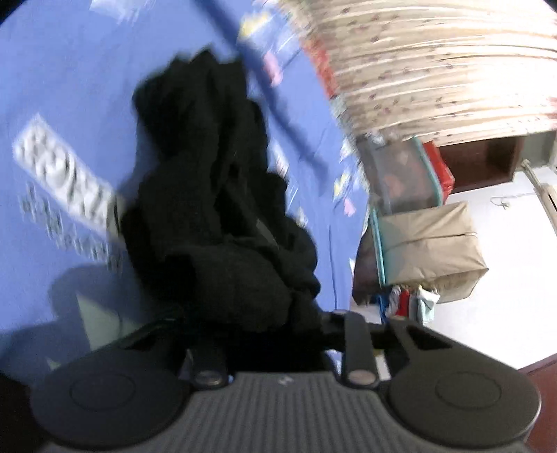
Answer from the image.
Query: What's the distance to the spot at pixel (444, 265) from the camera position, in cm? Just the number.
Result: 89.1
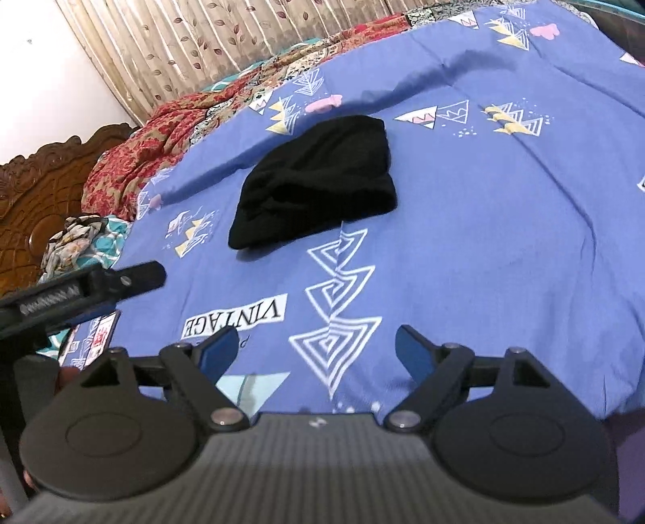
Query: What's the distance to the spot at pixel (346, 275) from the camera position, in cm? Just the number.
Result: 28.9
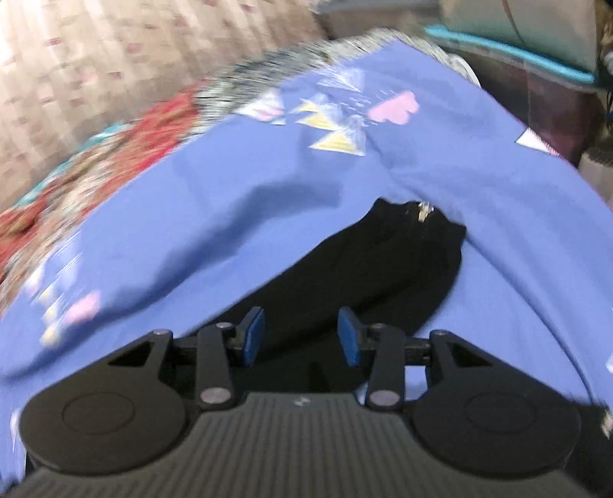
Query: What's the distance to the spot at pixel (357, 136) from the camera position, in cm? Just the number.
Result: 32.5
